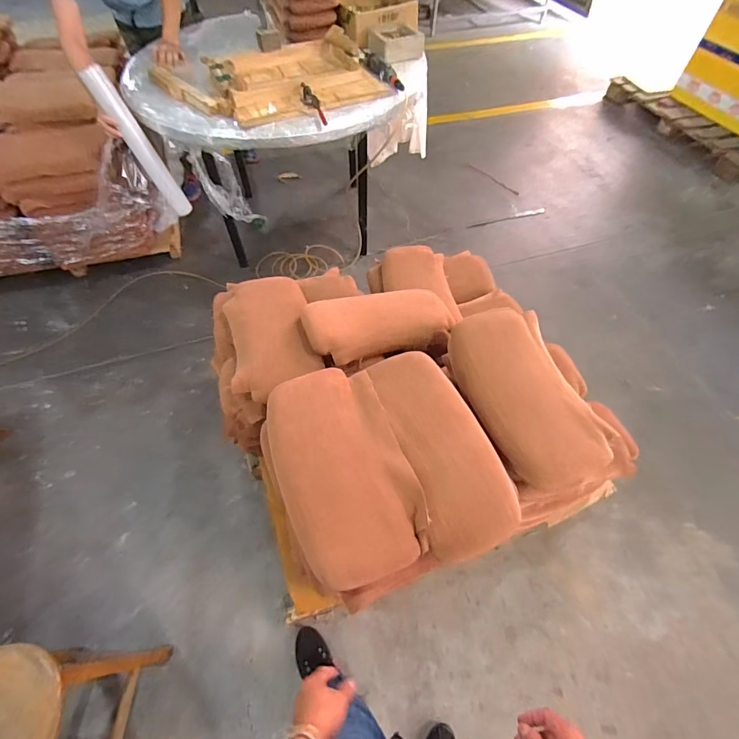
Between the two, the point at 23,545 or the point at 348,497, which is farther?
the point at 23,545

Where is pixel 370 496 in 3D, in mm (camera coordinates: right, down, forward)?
(2, 247, 801)

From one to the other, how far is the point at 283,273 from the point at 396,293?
101.0 cm

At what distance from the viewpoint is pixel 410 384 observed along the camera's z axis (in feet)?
3.085

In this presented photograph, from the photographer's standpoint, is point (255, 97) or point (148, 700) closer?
point (148, 700)

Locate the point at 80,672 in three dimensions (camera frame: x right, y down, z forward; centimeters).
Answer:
(-66.8, 70.1, 94.9)

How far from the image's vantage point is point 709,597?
4.055 ft

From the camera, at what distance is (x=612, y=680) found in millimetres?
1147

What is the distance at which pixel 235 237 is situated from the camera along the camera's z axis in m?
2.059

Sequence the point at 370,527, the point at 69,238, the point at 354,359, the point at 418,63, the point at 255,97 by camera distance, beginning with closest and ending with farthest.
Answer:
the point at 370,527
the point at 354,359
the point at 255,97
the point at 418,63
the point at 69,238

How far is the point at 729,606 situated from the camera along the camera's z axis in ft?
4.023

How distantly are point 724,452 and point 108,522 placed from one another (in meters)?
2.111

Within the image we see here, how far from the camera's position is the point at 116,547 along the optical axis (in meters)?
1.378

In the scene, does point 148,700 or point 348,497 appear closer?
point 348,497

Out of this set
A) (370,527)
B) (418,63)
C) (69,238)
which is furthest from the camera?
(69,238)

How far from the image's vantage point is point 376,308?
120.8cm

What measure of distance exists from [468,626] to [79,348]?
6.141ft

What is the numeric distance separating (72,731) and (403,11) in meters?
2.652

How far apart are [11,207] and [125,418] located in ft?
3.203

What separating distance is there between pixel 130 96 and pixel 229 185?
0.441 metres

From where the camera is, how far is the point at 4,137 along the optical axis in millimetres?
1580

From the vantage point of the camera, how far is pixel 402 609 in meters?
1.238

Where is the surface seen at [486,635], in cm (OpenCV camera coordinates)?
(34.8, 78.8, 121.6)
